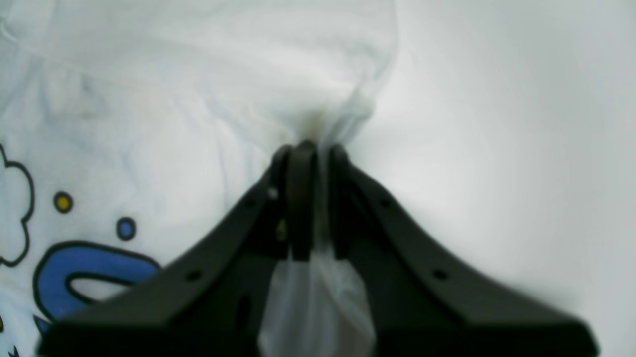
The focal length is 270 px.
Please verify whether the lens is less than 20 centimetres from the T-shirt near [174, 99].
yes

From where this photo was taken, how far away is point [618, 63]? Tell me briefly.
10.8 centimetres, roughly.

Tell me the distance from the viewpoint to point [517, 180]. Answer in a sentence.
I'd estimate 11.6 centimetres.

From the camera, how far is point [545, 14]? Answer in a sentence.
Its depth is about 11.0 centimetres.

What distance separates point [61, 272] from the camera? Tell me briefly.
Around 13.5 centimetres.

Depth of point [586, 33] from the viewer? Tell me briefly.
Around 10.8 centimetres.

What's the distance to point [332, 33] from the camera position? Tell me briefly.
Around 12.2 centimetres.

Give the depth of point [170, 138] relative to the camera. Tell me briefly.
12.5 centimetres, roughly.

